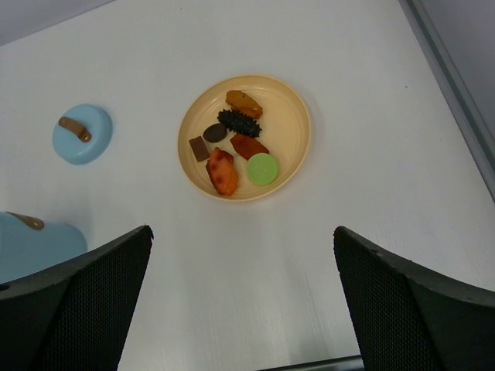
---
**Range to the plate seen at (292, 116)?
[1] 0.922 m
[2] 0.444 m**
2

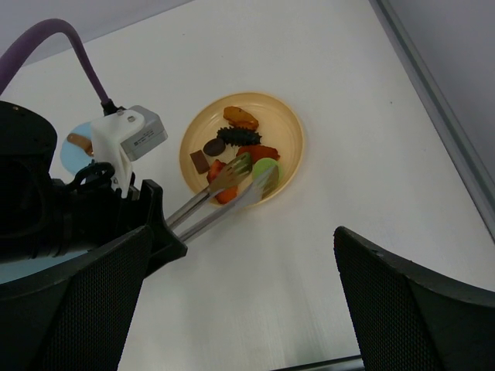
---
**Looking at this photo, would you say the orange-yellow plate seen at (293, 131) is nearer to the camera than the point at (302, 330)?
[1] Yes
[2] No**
2

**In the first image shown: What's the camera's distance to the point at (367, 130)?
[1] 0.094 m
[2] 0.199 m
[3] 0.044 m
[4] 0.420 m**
4

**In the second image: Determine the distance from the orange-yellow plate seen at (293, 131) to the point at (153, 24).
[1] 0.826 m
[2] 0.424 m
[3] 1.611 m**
2

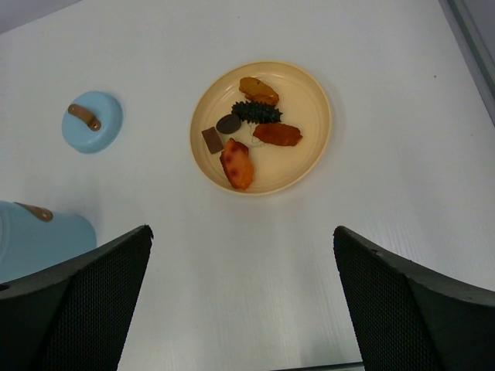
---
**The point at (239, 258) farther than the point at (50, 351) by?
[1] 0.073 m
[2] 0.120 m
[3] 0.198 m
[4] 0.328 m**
4

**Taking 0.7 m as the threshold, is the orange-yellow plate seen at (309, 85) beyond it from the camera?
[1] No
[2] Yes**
1

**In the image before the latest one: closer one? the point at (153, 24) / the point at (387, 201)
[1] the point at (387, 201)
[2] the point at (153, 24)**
1

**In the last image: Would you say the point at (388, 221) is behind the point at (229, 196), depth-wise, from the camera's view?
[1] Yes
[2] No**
2

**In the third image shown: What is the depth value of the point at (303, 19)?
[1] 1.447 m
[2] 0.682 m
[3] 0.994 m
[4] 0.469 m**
4

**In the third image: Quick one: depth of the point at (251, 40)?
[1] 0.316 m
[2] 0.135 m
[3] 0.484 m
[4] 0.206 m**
3

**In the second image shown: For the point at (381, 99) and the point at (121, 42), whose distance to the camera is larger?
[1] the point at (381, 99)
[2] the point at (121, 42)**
2

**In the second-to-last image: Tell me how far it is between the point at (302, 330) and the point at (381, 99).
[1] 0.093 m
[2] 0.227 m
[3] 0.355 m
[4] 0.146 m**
3

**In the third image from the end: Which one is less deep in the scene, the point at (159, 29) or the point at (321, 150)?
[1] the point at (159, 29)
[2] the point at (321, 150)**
2

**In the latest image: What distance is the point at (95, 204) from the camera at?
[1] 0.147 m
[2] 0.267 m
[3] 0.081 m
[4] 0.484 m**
4

